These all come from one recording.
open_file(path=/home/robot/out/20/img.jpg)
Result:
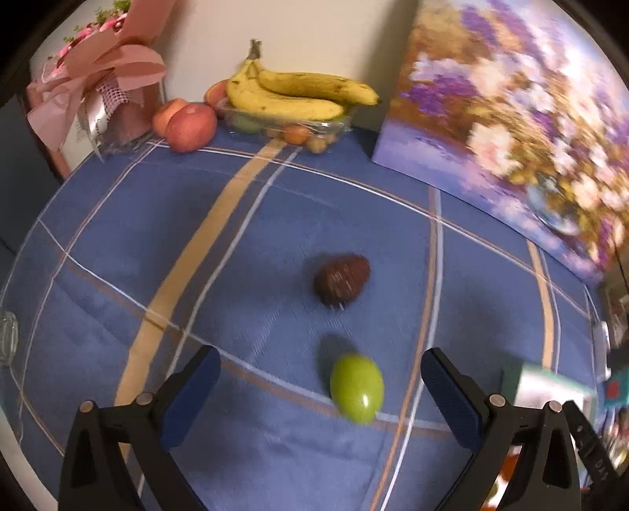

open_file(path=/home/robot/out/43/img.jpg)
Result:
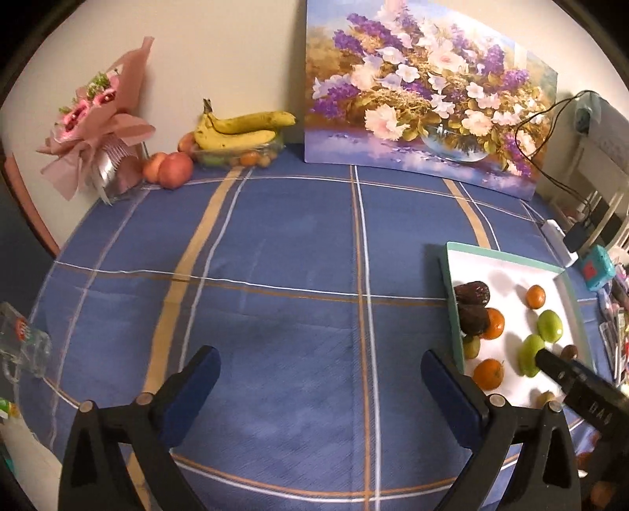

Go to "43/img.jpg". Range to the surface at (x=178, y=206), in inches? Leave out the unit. 13.9
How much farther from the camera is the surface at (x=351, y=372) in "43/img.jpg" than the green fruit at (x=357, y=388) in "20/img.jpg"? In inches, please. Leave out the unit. 2.8
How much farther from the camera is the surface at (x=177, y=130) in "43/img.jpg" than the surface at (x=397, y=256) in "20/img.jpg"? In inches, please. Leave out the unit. 7.6
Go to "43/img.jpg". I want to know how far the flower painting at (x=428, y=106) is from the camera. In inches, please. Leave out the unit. 13.0
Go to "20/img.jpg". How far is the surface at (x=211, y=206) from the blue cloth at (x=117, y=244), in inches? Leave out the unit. 4.6
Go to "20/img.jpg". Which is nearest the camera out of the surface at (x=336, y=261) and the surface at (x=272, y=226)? surface at (x=336, y=261)
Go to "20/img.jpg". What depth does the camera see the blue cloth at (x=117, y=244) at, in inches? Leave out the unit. 7.7
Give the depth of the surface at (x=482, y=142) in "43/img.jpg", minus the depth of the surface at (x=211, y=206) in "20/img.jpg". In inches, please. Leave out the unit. 4.9
